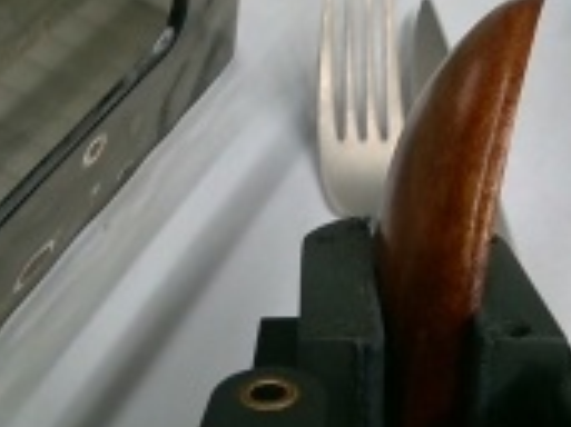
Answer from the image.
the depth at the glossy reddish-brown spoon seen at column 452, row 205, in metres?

0.080 metres

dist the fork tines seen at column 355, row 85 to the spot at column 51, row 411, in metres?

0.116 metres

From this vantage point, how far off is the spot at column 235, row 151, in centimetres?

18.6 centimetres

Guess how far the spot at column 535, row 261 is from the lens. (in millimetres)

179 millimetres

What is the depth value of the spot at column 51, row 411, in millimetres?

145 millimetres

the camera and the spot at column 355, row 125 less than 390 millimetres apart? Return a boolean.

true

